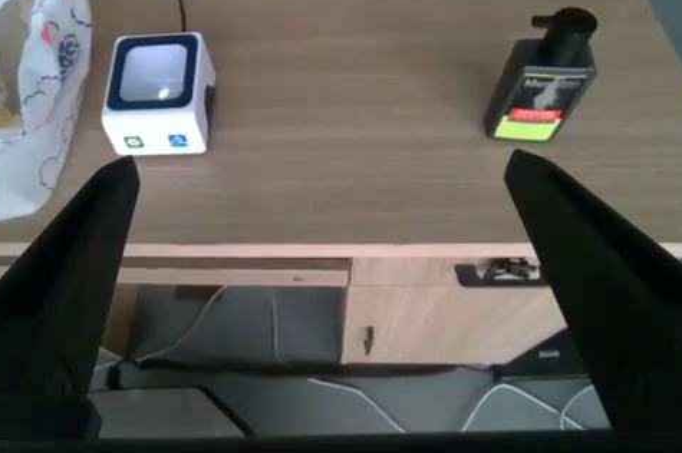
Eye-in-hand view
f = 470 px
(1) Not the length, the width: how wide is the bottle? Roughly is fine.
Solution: It measures about 7 cm.
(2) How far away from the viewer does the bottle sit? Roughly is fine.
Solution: The depth is 39 cm.
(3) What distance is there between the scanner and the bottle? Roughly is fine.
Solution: It comes to 34 cm.
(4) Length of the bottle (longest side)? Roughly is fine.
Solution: Approximately 13 cm.
